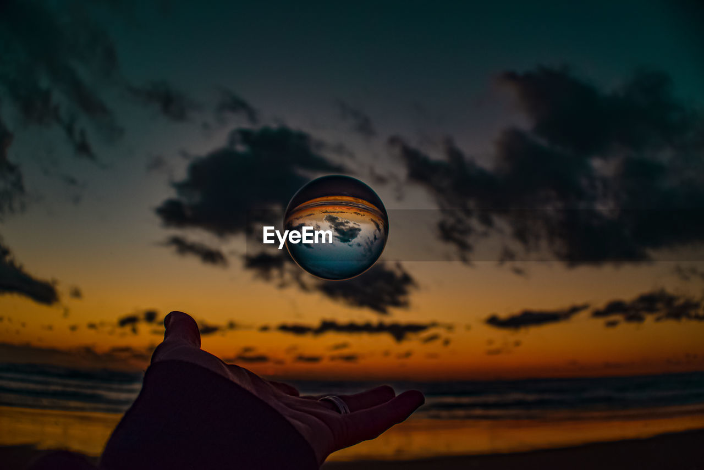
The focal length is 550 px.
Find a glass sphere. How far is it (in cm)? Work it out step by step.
Pixel: (340, 224)
Edges: (329, 176), (346, 278)
Apparent span = √((346 - 329)² + (278 - 176)²) = 103 px
Actual span ≈ 7.8 cm
Depth = focal length × actual span / apparent span = 550 × 7.8 / 103 = 41.7 cm
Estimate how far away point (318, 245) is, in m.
0.416
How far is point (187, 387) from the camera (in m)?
0.124
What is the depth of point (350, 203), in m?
0.405
